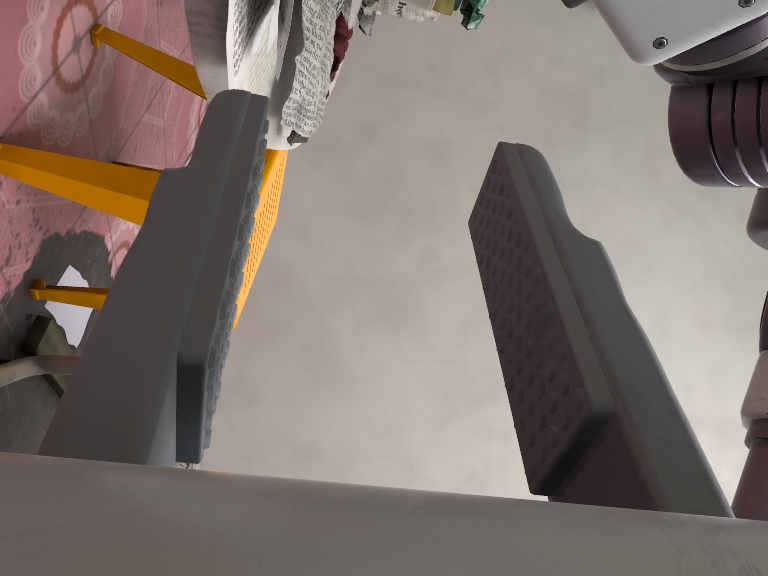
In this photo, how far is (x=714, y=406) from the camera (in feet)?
6.573

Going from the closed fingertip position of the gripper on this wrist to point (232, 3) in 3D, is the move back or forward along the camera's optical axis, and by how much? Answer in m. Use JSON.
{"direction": "forward", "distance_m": 0.051}

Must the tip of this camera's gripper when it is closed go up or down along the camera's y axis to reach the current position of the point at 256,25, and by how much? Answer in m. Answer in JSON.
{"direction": "up", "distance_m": 0.064}

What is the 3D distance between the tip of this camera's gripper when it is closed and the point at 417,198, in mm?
1818

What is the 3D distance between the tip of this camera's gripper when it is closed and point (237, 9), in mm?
94

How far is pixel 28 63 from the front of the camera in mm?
686

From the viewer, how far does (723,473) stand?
1.987 m

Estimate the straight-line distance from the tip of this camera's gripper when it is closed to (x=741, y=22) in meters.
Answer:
0.120

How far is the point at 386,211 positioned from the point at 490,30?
69.1 centimetres

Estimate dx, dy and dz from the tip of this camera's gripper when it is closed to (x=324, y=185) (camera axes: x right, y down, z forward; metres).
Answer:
(-0.179, -0.278, 1.765)

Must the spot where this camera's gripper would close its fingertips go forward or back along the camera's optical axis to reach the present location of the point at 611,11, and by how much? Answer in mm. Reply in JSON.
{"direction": "forward", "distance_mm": 43}

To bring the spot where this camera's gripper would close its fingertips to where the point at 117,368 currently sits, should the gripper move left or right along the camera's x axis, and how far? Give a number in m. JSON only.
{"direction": "left", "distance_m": 0.026}

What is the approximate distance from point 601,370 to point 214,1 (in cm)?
18.0

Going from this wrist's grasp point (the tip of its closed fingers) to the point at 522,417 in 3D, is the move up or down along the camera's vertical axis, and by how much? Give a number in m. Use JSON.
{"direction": "down", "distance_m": 0.054}

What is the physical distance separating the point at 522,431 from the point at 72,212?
946mm

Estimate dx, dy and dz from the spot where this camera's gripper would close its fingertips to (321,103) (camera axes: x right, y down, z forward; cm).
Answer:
(-3.3, -7.0, 20.8)

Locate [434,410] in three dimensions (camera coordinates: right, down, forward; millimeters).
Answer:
(152, 368, 1887)

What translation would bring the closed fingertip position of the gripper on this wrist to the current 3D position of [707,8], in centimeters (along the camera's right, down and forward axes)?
(9.4, -4.6, 3.6)

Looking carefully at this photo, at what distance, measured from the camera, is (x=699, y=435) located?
1.988 meters

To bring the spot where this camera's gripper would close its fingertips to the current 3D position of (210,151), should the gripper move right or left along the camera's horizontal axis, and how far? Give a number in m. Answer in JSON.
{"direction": "left", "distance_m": 0.027}
